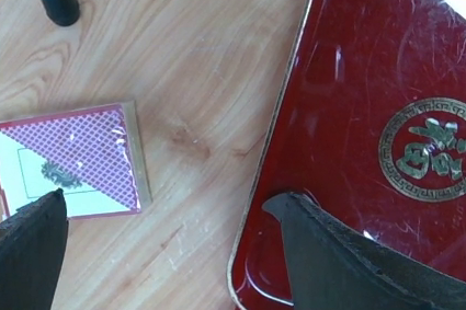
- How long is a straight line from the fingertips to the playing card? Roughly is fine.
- 15 cm
